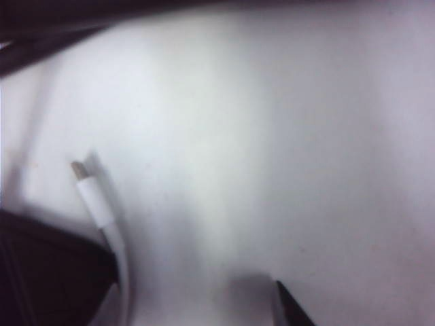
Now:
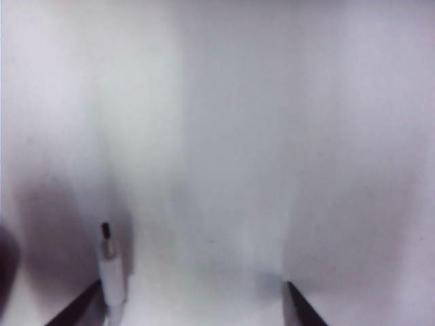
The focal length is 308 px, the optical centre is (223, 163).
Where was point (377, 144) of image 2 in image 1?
out of view
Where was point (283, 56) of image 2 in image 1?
[380, 59]
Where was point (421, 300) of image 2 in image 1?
out of view
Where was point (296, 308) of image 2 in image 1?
on the gripper
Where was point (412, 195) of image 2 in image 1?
out of view
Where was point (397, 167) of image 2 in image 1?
out of view
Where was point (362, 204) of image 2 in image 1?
out of view
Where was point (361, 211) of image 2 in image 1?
out of view
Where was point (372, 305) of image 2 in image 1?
out of view
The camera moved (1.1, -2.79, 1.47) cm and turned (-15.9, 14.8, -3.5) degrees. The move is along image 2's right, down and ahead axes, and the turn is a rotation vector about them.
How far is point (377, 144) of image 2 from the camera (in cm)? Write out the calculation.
Match in image 1: out of view, so can't triangulate
Depth: about 8.1 cm
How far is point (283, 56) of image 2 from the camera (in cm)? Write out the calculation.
Match in image 1: (380, 59)
Lens distortion: small
Without the rotation = (380, 59) rotated by (15.9, -14.8, 3.5) degrees = (312, -24)
Disparity in y = -24 - 56 = -80 px
Pixels from centre = -24 - 163 = -187 px
Depth = (focal length * move down - pixels from centre * move ahead) / disparity = (308 * (-2.79) - (-187) * 1.47) / (-80) = (-859.32 - (-274.89)) / (-80) = -584.43 / (-80) = 7.3 cm
